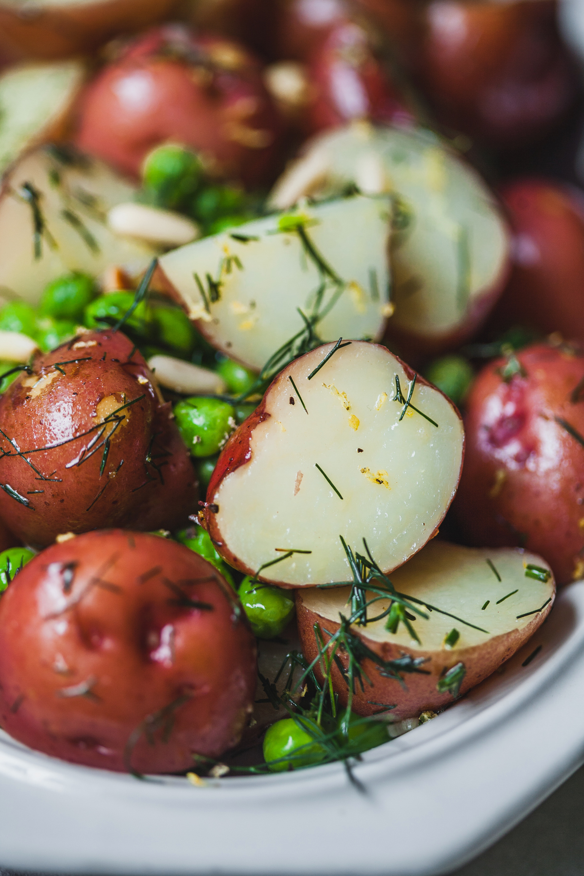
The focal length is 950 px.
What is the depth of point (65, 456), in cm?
13.9
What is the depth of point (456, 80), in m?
0.242
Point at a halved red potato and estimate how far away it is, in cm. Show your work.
Position in the image: (336, 468)
Edges: (221, 553), (440, 392)
Apparent size = sqrt((440 - 221)**2 + (553 - 392)**2) = 272 px
Physical size ~ 4.0 cm
Depth = focal length * physical size / apparent size = 950 * 4.0 / 272 = 14.0 cm
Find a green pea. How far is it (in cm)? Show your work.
Position in the image: (116, 313)
Edges: (85, 308), (151, 319)
Apparent size = sqrt((151 - 85)**2 + (319 - 308)**2) = 67 px
Physical size ~ 1.2 cm
Depth = focal length * physical size / apparent size = 950 * 1.2 / 67 = 17.0 cm
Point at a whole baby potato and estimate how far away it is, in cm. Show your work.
Position in the image: (183, 105)
Edges: (83, 94), (278, 117)
Apparent size = sqrt((278 - 83)**2 + (117 - 94)**2) = 196 px
Physical size ~ 4.2 cm
Depth = focal length * physical size / apparent size = 950 * 4.2 / 196 = 20.4 cm
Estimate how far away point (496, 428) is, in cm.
16.6
